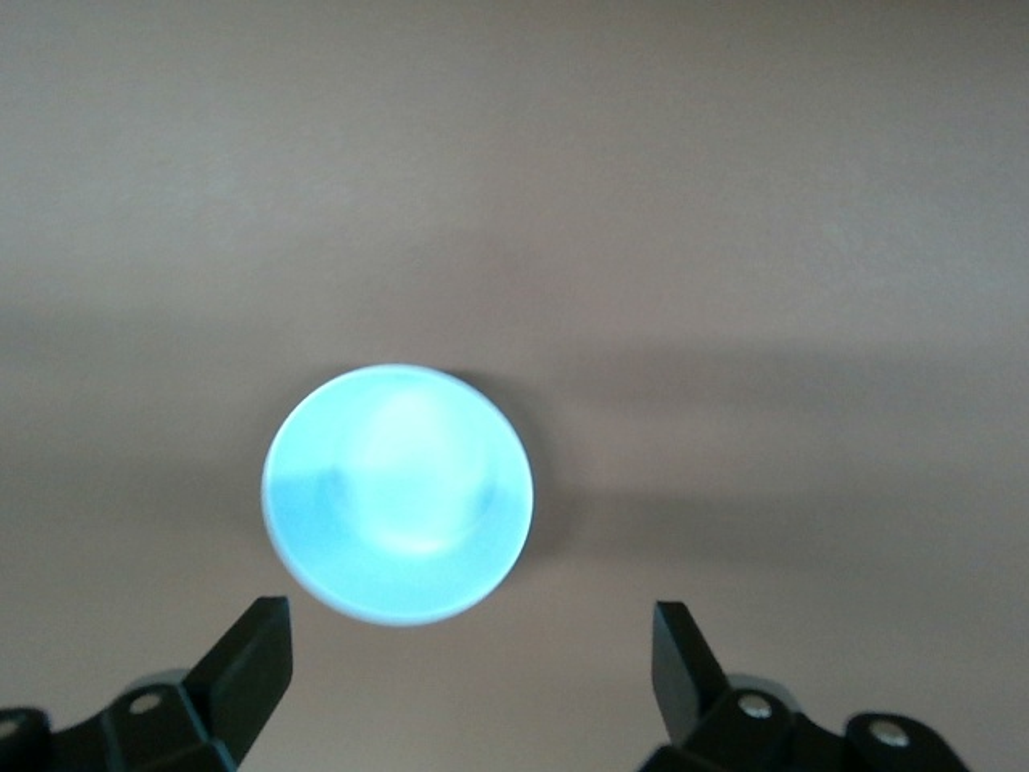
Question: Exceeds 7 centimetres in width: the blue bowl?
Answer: Yep.

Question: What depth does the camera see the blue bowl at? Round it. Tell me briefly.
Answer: The camera is 31 centimetres from the blue bowl.

